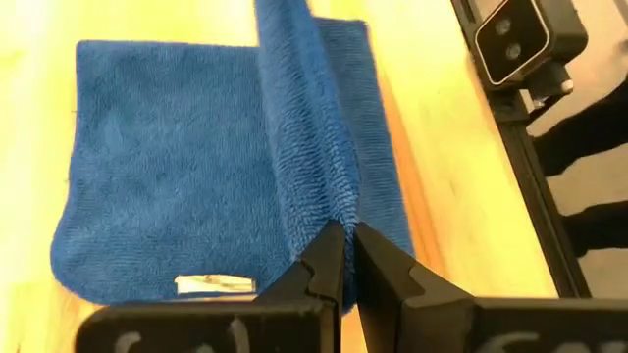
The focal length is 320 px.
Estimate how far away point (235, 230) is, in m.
0.16
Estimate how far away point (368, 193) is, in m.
0.17
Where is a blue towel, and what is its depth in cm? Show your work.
Location: (232, 153)
Edge pixels: (73, 150), (391, 155)
Apparent size = √((391 − 73)² + (155 − 150)²) = 318 px
Physical size ≈ 17.1 cm
Depth = focal length × physical size / apparent size = 320 × 17.1 / 318 = 17.2 cm
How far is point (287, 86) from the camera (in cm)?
12.9
